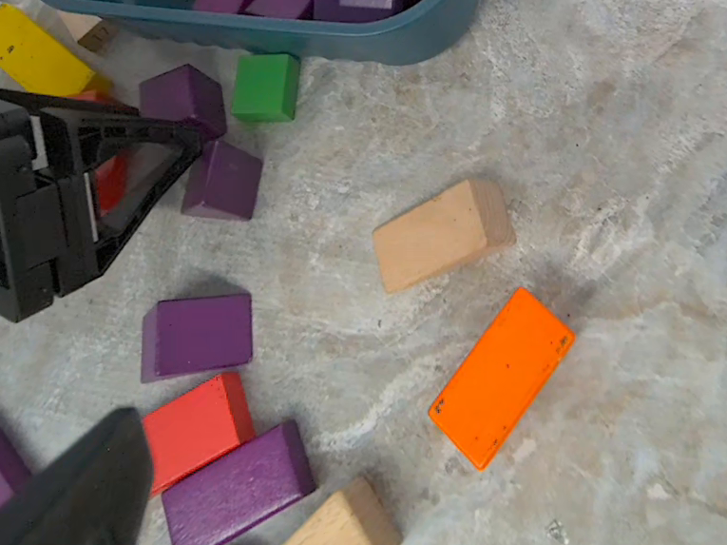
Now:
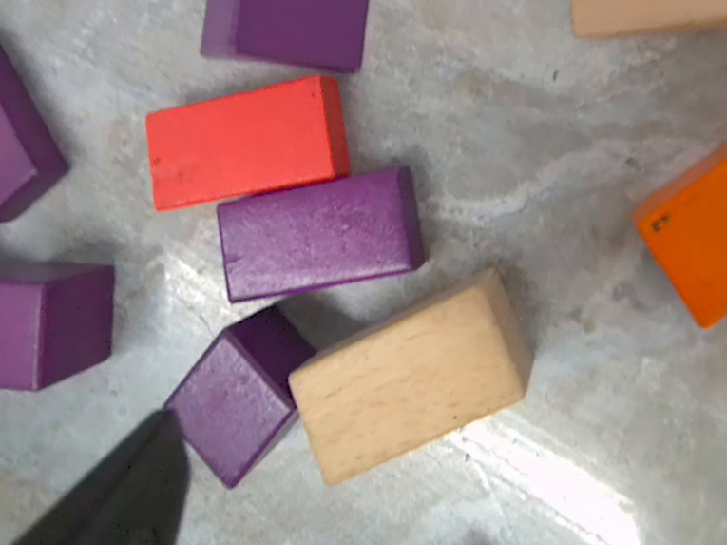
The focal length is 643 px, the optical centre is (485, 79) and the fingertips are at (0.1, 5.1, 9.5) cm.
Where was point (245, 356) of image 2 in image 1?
out of view
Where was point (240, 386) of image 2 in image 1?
out of view
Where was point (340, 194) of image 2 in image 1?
[245, 455]
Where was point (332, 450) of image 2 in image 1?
out of view
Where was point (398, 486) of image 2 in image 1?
out of view
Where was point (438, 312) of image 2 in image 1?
[314, 519]
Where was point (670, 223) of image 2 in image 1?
[445, 404]
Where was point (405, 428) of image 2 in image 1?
out of view
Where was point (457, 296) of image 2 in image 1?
[326, 502]
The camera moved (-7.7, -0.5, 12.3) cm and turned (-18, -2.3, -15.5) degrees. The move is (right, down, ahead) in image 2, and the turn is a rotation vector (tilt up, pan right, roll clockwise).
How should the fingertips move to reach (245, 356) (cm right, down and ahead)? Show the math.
Match in image 1: out of view, so can't triangulate
Depth by eye ~ 19.3 cm
Right of the camera ~ -7.2 cm
Down from the camera ~ 7.8 cm
From the fingertips = (right, down, depth) - fingertips = (-7.2, 7.8, 19.3) - (0.1, 5.1, 9.5) = (-7.3, 2.7, 9.8) cm
Between the fingers? no
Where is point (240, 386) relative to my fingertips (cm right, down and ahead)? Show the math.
Match in image 1: out of view, so can't triangulate
Depth by eye ~ 19.2 cm
Right of the camera ~ -7.3 cm
Down from the camera ~ 8.6 cm
From the fingertips = (right, down, depth) - fingertips = (-7.3, 8.6, 19.2) - (0.1, 5.1, 9.5) = (-7.4, 3.5, 9.7) cm
Between the fingers? no
